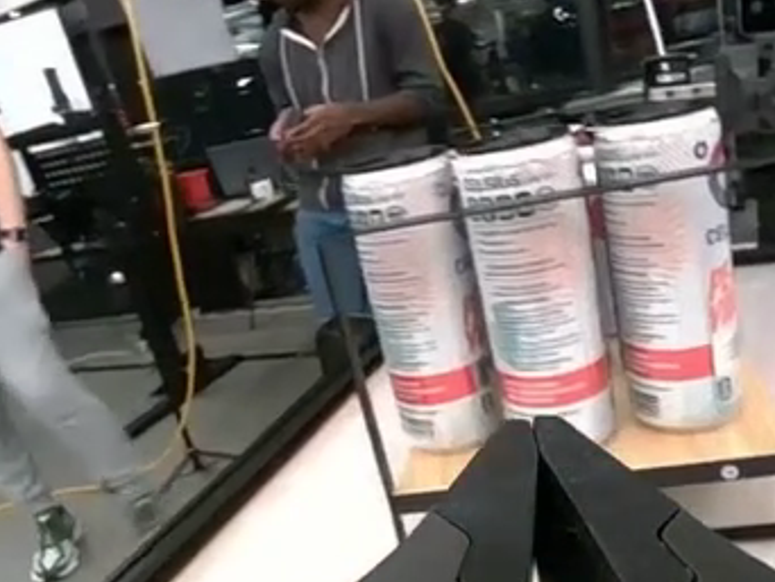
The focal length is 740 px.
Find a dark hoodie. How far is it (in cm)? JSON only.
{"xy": [370, 64], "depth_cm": 186.7}
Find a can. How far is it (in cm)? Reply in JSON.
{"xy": [415, 259], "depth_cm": 35.2}
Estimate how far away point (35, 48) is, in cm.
281.6
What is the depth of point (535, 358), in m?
0.35
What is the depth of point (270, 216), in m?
2.34
